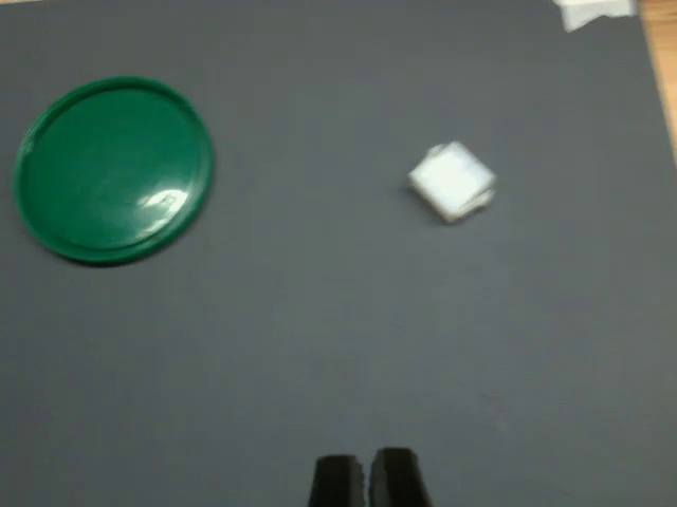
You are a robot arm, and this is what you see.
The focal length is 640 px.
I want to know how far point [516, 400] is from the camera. 24.2 centimetres
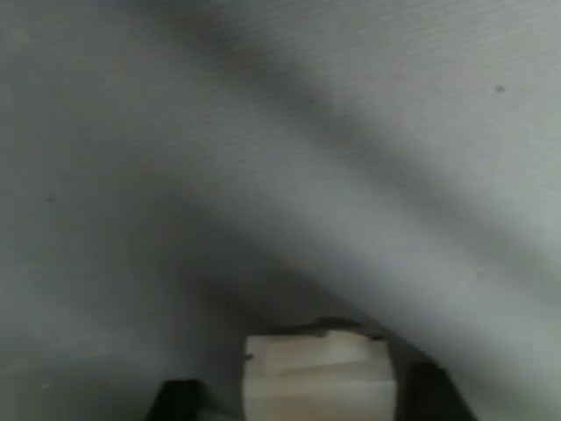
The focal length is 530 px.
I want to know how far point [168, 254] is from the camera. 8.5 centimetres
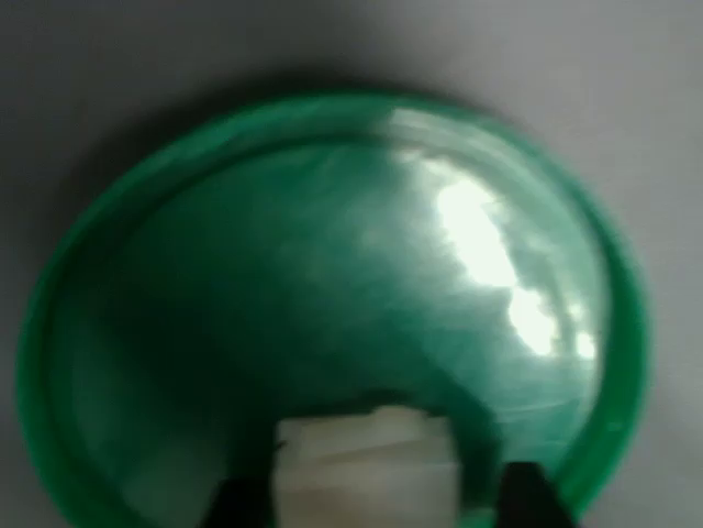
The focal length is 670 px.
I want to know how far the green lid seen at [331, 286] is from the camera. 9.5 centimetres
